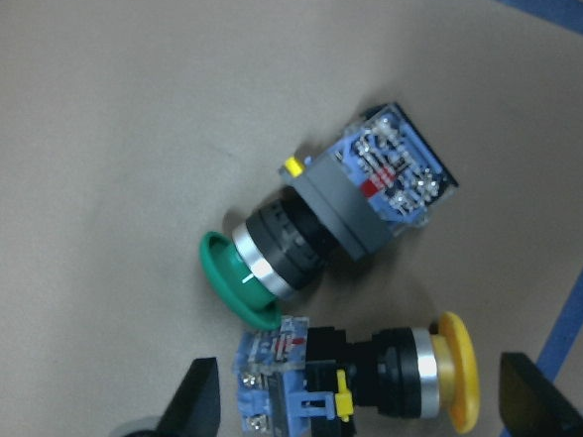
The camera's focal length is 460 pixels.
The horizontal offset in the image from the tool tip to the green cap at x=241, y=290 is 0.037 meters to the left.
